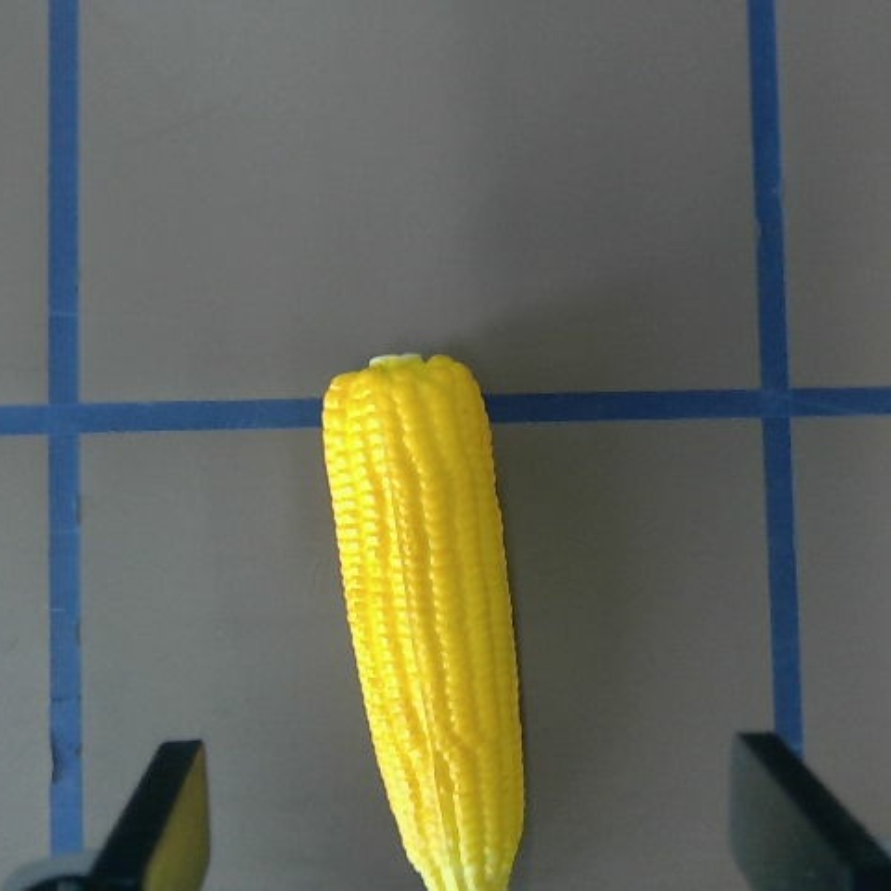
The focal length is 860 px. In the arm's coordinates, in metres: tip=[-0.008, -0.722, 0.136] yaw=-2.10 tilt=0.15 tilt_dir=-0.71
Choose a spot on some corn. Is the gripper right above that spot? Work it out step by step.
Corn: pixel (409, 450)
Going straight down, the gripper lands at: (431, 661)
Gap right in the picture ≈ -0.006 m
Gap up in the picture ≈ 0.060 m
Picture right, in the arm's axes = (cos(yaw), sin(yaw)) = (cos(-2.10), sin(-2.10)) = (-0.505, -0.863)
Picture up, in the arm's axes = (-sin(yaw), cos(yaw)) = (0.863, -0.505)
Move = gap right · picture right + gap up · picture up = -0.006 · (-0.505, -0.863) + 0.060 · (0.863, -0.505) = (0.055, -0.025) m
New position = tip + move = (-0.008, -0.722) + (0.055, -0.025) = (0.047, -0.747) m
Distance to move = √(0.055² + (-0.025)²) = 0.060 m
Lined up (within 0.02 m)? 0.060 ≥ 0.02, so no
